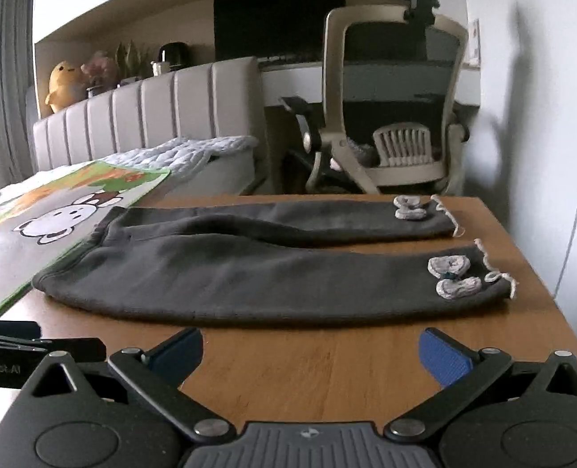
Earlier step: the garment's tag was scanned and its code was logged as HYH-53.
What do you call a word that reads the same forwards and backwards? A palindrome
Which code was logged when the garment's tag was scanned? The code logged for the garment's tag was HYH-53.
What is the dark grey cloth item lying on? The dark grey cloth item is lying on the brown tabletop.
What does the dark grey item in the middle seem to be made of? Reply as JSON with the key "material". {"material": "fabric"}
Is the spot at (444,267) at a shallower depth than the wooden table at (306,372)? Format: JSON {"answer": false}
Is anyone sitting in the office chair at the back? No, it's empty.
